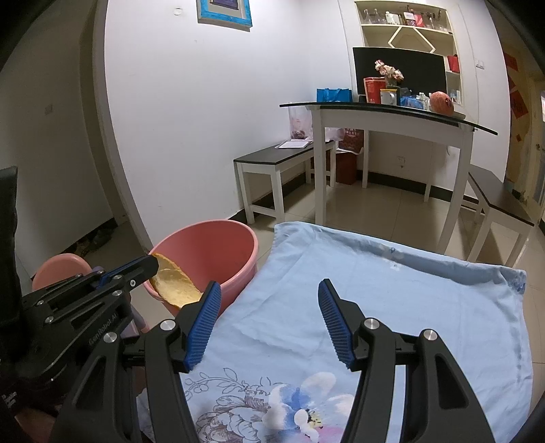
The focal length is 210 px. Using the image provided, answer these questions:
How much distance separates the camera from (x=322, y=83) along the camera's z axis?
1.574m

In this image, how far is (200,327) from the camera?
8.4 cm

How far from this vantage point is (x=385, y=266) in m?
0.316

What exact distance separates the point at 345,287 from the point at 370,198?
1.470 m

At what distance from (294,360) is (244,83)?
1.377 metres

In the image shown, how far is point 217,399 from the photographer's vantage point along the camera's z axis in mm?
173

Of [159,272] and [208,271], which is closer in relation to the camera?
[159,272]

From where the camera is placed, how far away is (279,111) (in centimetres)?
140.0

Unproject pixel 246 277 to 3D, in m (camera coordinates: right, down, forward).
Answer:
(-0.038, 0.070, 0.311)

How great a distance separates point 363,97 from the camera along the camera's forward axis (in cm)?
125.5

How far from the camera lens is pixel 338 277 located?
0.316m

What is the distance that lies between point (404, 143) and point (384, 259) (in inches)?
66.48

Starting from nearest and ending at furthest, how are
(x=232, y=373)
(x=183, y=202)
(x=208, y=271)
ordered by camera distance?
(x=232, y=373)
(x=208, y=271)
(x=183, y=202)

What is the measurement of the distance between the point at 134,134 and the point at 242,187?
74.2cm

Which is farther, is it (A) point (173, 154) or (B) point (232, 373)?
(A) point (173, 154)

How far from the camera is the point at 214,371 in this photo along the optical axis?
0.204 m

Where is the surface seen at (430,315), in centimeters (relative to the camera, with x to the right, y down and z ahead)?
(22.9, 12.1, 22.0)

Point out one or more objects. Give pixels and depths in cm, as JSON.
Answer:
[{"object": "yellow-orange peel", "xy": [174, 284], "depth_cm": 17.9}, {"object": "blue cloth", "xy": [391, 300], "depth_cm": 26.1}]
